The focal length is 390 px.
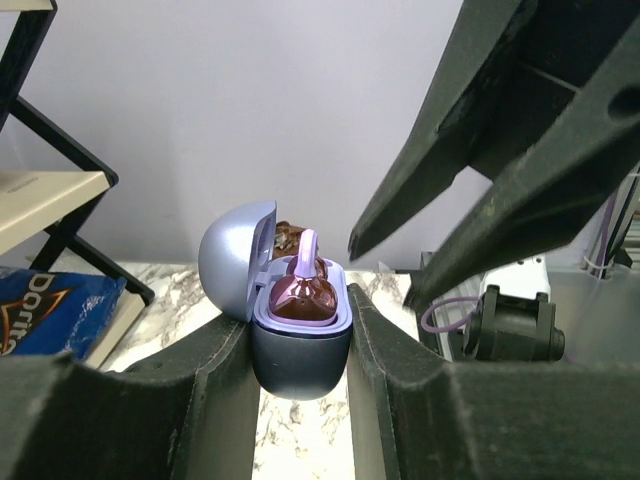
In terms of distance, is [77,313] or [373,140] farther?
[373,140]

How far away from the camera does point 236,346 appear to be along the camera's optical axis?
9.4cm

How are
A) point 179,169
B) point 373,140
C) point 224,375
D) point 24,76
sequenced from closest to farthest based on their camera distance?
point 224,375 → point 24,76 → point 373,140 → point 179,169

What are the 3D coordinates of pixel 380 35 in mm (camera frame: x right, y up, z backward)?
(83, 301, -559)

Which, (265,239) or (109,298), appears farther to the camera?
(109,298)

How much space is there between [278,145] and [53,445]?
651mm

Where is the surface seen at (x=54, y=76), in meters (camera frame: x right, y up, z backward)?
(-0.431, 0.270, -0.621)

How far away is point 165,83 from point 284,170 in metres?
0.231

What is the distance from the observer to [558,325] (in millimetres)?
571

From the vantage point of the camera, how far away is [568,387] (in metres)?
0.036

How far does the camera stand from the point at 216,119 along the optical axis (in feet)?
2.102

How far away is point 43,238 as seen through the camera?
0.669 meters

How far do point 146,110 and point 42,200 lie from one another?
26.9 cm

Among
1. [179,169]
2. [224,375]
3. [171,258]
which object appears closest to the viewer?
[224,375]

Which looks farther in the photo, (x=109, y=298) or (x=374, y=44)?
(x=374, y=44)

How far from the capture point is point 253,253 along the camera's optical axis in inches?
4.38

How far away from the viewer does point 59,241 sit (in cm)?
58.6

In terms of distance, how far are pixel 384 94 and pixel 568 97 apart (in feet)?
1.644

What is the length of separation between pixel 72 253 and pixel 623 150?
717mm

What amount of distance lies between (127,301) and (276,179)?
0.310 meters

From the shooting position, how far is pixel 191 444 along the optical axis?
61 millimetres

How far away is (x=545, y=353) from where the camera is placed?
37.3 centimetres

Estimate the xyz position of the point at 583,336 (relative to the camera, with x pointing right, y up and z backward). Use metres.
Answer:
(0.371, -0.130, -0.551)
